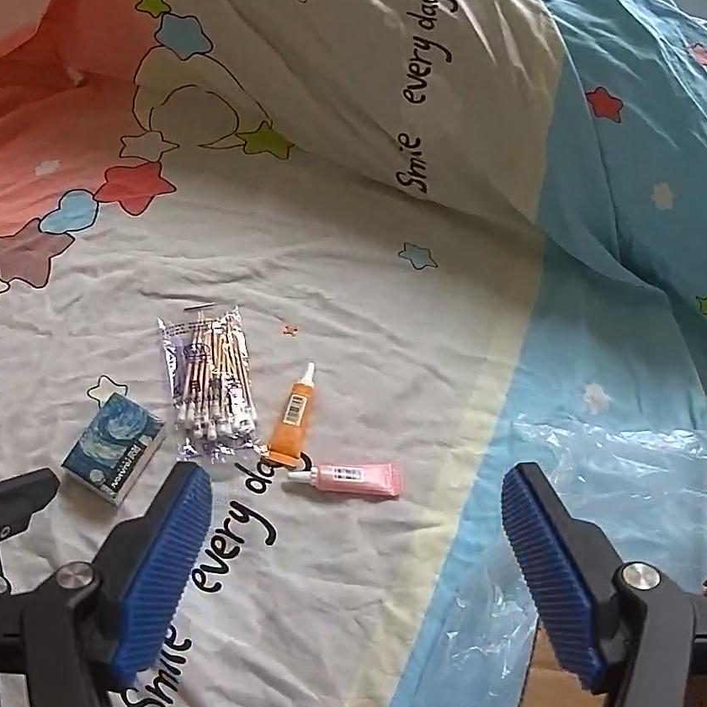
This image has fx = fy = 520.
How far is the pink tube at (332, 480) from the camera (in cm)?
34.4
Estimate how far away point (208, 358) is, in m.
0.362
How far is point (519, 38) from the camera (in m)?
0.378
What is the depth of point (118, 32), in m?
0.461
